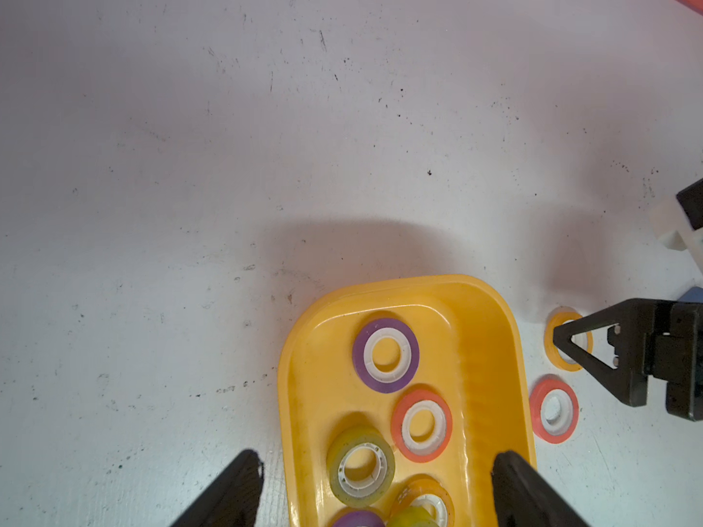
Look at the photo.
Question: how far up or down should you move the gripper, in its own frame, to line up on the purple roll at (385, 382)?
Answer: 0.090 m down

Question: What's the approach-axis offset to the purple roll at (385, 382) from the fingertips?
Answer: about 0.134 m

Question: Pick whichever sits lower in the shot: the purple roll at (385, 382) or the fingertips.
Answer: the fingertips

